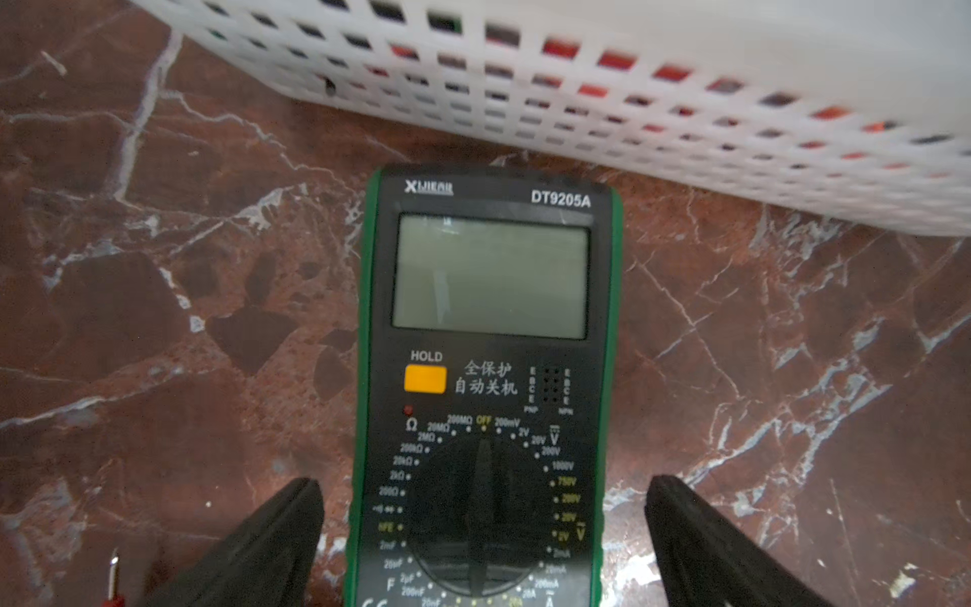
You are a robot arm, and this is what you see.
1. How far forward until the jaws are level with the white perforated basket at pixel (797, 104)?
Counting only the direction the gripper points, the white perforated basket at pixel (797, 104) is ahead of the jaw tips by 11 mm.
2. How much should the claw move across and up or down to aim at the close multimeter at pixel (490, 251)?
To aim the arm at the close multimeter at pixel (490, 251), jog it 2 mm to the right and 51 mm up.
3. Robot self-check: advance 80 mm in gripper direction; still short of the close multimeter at pixel (490, 251)? Write 1 for yes and 0 for no.
0
4. How far do the fingertips need to slide left or right to match up with the white perforated basket at pixel (797, 104)?
The TCP must translate sideways to align with the white perforated basket at pixel (797, 104), by 59 mm to the right.
